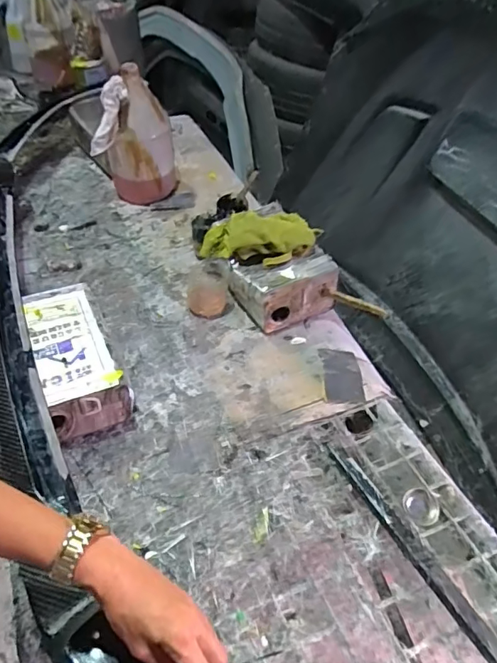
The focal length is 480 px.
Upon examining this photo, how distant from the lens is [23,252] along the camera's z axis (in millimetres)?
1056

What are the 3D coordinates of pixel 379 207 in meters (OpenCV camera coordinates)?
(0.474, -0.449, 1.837)

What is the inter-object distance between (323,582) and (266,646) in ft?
0.349

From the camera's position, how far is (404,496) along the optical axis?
2.280 feet

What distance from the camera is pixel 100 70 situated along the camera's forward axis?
5.132 feet

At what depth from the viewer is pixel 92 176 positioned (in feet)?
4.339

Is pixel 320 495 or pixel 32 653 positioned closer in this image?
pixel 32 653

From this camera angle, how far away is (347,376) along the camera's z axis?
85.1 centimetres

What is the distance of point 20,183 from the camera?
1270 mm

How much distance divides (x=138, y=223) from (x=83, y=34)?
0.770 meters

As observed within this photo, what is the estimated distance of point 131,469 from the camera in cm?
69.5

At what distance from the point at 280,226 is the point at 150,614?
27.37 inches

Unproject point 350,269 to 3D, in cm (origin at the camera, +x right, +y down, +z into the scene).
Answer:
(39.3, -23.6, 193.6)

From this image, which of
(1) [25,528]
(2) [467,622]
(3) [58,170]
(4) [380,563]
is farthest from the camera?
(3) [58,170]

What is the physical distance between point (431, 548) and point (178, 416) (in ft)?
1.338

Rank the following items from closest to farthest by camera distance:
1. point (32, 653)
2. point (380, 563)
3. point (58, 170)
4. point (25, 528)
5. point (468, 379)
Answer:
point (25, 528) → point (32, 653) → point (380, 563) → point (58, 170) → point (468, 379)

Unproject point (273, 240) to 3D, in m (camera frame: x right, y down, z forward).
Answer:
(0.043, -0.165, 0.899)

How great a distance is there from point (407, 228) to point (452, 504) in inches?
49.14

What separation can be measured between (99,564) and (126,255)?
795 mm

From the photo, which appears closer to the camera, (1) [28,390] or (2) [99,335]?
(1) [28,390]

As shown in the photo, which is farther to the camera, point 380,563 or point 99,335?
point 99,335

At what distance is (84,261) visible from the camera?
3.462 ft

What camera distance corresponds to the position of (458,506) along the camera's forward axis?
69.8 centimetres
